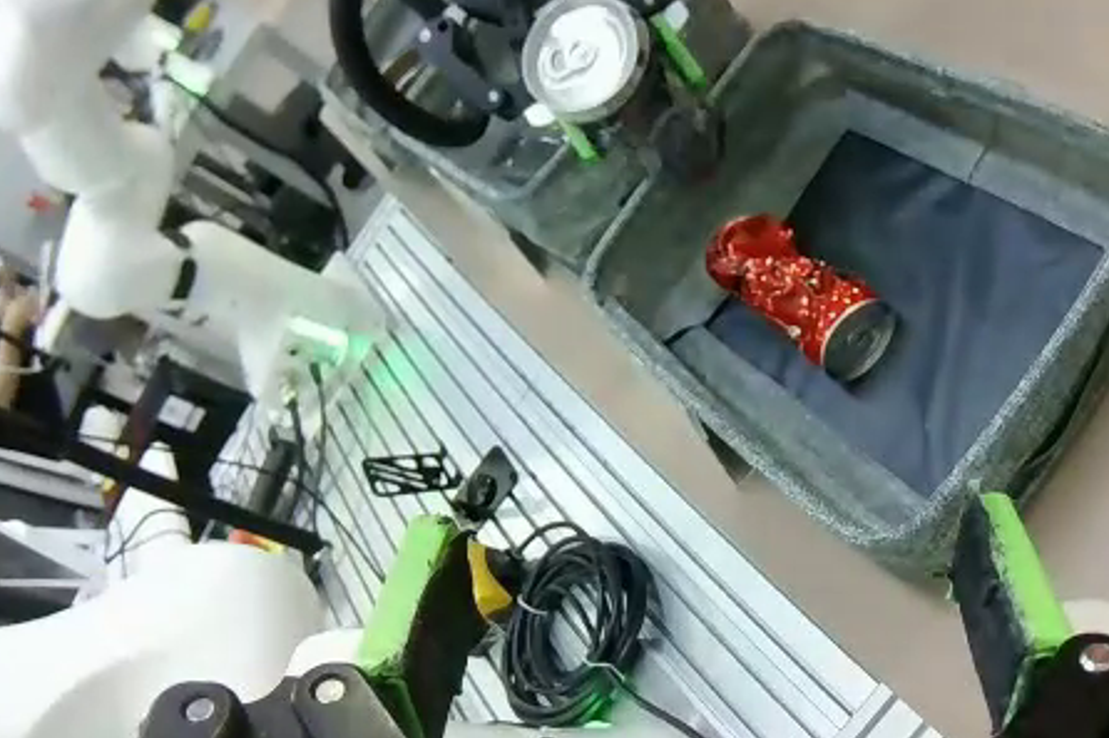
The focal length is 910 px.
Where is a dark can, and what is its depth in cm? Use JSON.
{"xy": [590, 48], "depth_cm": 37.4}
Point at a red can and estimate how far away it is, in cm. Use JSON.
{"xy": [799, 294], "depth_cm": 49.7}
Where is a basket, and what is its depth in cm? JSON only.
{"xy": [1085, 180], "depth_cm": 44.0}
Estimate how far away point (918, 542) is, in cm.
37.3
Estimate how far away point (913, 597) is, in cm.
43.2
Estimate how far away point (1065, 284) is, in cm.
45.0
